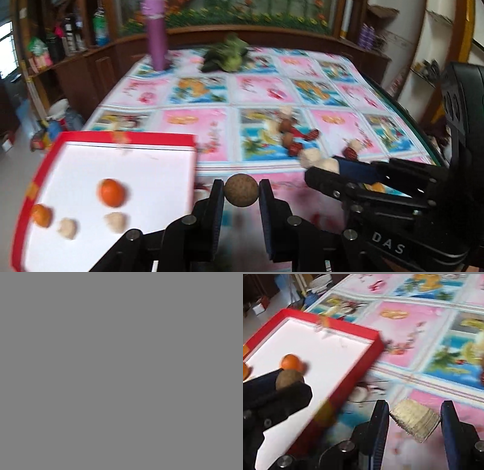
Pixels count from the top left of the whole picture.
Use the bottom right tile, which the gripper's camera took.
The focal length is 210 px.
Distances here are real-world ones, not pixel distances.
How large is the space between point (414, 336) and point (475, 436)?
205 mm

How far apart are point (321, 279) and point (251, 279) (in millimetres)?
2225

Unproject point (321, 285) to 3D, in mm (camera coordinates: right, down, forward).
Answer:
(-404, -740, 1744)

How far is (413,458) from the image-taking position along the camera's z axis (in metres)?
0.169

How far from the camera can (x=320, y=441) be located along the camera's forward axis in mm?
213

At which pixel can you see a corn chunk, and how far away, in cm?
[415,420], 10.7 cm

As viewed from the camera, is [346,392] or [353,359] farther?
[353,359]

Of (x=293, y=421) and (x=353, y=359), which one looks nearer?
(x=293, y=421)

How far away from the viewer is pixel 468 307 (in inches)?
10.65

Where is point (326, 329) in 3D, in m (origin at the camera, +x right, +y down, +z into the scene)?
(-0.061, -0.067, 0.333)

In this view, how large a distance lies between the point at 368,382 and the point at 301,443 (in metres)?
0.104

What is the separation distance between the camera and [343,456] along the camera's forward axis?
79 mm

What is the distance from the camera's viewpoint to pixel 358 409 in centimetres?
22.5

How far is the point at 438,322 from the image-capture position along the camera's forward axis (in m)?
0.272

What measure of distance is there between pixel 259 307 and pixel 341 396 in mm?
3244

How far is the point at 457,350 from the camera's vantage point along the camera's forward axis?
0.228m

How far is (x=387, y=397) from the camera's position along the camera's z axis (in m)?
0.221

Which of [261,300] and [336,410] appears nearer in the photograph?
[336,410]
